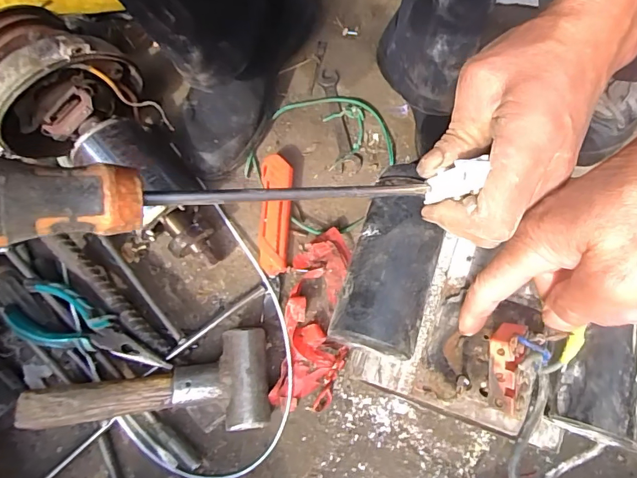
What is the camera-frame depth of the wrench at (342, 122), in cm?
53.2
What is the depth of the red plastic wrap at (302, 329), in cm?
44.8
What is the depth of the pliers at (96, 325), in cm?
41.2
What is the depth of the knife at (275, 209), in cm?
48.6
